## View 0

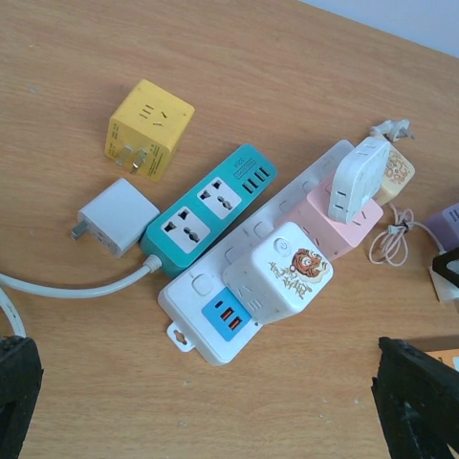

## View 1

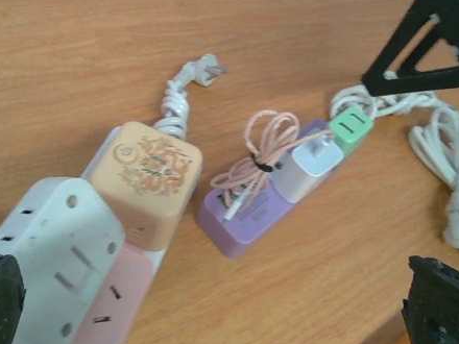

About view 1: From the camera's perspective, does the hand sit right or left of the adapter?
Right.

